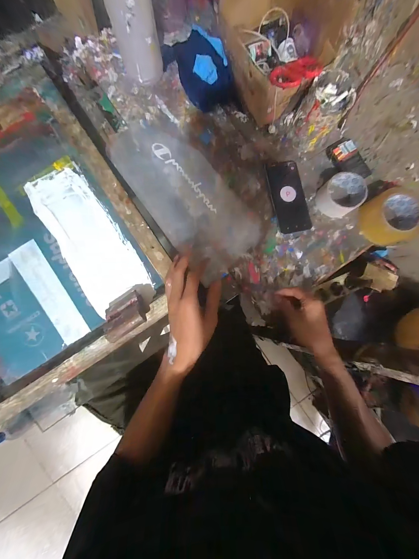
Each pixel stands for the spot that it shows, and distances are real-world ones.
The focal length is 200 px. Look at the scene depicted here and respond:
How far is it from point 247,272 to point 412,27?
1.460 ft

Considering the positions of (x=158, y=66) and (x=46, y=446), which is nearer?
(x=158, y=66)

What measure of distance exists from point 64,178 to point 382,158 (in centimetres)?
69.0

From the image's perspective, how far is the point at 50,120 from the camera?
43.5 cm

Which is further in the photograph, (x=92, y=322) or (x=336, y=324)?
(x=336, y=324)

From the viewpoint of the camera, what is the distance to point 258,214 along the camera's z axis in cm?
45.7

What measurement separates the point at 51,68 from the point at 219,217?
473 millimetres

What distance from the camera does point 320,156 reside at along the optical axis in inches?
18.55

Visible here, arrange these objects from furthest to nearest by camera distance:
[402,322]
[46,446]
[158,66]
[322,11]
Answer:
1. [46,446]
2. [402,322]
3. [158,66]
4. [322,11]

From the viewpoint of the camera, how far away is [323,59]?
404 millimetres

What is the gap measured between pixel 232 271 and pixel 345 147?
37.1cm

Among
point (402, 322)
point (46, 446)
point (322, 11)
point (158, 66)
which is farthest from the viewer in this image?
point (46, 446)

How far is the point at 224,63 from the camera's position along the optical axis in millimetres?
427

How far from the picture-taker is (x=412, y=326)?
0.509 m

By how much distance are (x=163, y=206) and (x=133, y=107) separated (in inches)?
9.66

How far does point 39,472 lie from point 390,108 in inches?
75.57

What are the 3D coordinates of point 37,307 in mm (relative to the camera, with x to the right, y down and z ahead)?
(-372, 61, 442)

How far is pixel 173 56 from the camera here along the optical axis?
1.517 ft

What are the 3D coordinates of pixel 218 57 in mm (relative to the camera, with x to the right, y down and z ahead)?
(19, -458, 423)

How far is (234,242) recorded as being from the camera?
1.474 feet

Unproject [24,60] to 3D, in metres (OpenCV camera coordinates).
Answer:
(-0.366, -0.433, 0.405)

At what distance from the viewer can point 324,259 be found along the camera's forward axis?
44.9cm
